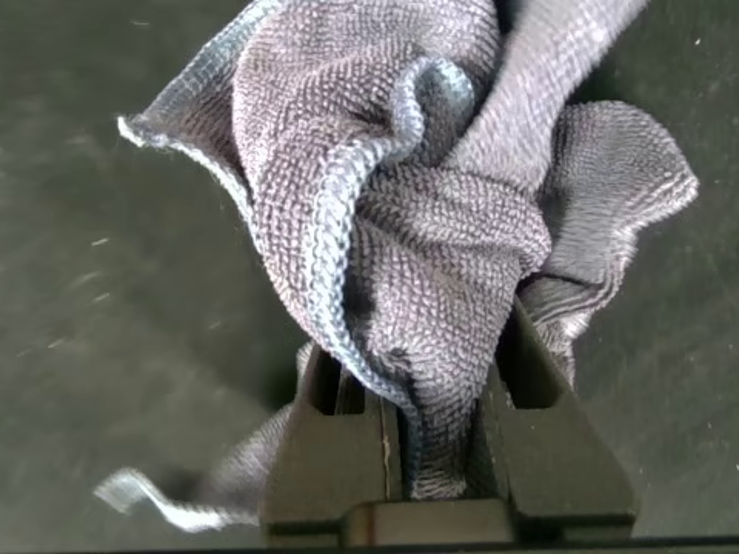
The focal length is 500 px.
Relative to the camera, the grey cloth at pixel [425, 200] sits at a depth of 0.08 meters.
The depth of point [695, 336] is 0.14 meters.
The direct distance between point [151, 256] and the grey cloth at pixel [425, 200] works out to 0.09 meters.
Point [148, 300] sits 0.14 meters from the camera.
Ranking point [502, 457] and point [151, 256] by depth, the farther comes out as point [151, 256].
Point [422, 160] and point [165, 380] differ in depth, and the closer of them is point [422, 160].
